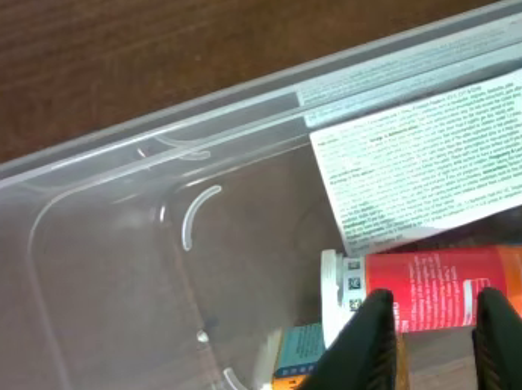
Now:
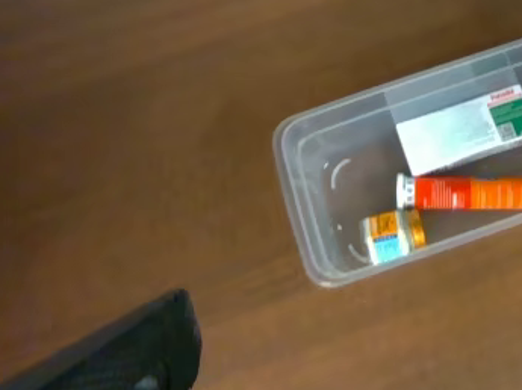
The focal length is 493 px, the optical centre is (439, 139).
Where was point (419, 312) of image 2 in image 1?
out of view
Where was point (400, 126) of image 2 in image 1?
[321, 138]
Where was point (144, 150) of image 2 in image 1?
out of view
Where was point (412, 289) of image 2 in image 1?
out of view
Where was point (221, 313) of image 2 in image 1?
out of view
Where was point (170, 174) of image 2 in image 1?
out of view
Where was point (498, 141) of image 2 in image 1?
out of view
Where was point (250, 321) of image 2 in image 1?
out of view
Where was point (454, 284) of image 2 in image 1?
out of view
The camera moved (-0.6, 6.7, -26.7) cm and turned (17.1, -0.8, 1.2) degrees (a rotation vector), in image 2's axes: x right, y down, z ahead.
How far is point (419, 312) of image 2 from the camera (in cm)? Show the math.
Match in image 1: out of view, so can't triangulate
Estimated depth ≈ 42.5 cm
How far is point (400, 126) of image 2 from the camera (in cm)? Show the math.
Match in image 1: (321, 138)
Lens distortion: small
With the camera's turn undone = (321, 138) rotated by (-17.1, 0.8, -1.2) degrees = (325, 292)
Parallax in y = 292 − 126 = 166 px
Pixels from centre = 292 − 139 = 153 px
Depth = (focal length × move down − pixels from centre × move ahead) / parallax = (493 × 6.7 − 153 × (-26.7)) / 166 = (3303.1 − (-4085.1)) / 166 = 7388.2 / 166 = 44.5 cm
